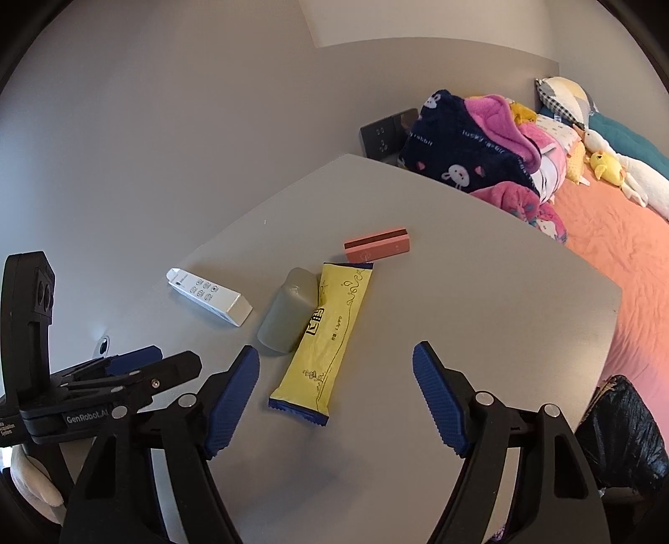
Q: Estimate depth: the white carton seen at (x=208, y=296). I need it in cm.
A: It's about 25.0 cm away.
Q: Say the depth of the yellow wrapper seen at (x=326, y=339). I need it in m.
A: 0.189 m or so.
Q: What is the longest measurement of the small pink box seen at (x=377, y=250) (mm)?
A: around 66 mm
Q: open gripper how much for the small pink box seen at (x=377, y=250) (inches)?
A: About 1.0 in.
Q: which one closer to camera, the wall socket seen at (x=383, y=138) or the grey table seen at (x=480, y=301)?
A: That would be the grey table.
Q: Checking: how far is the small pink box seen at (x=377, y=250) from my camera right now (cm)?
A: The small pink box seen at (x=377, y=250) sits about 24.8 cm away.
